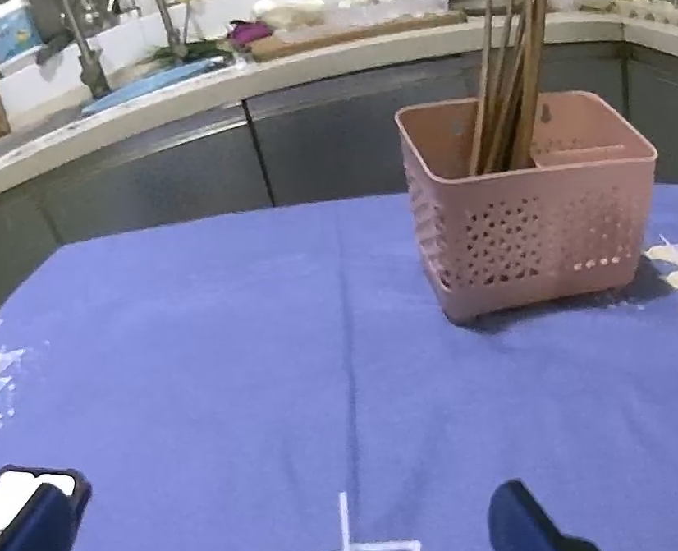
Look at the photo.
i need the depth for the pink perforated utensil basket seen at 527,218
Answer:
11.3 inches
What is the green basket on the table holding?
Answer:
The basket is pink, not green, and it holds long thin wooden sticks.
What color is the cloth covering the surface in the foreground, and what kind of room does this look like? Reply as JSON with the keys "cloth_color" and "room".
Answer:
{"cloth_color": "blue", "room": "kitchen"}
which of the blue-clothed table seen at 272,368 and the point at 254,173 does the camera see from farther away
Answer:
the point at 254,173
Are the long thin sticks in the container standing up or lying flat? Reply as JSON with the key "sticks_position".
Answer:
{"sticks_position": "standing up"}
What's the distance to the point at 395,397 from the camera position?
Answer:
11.2 inches
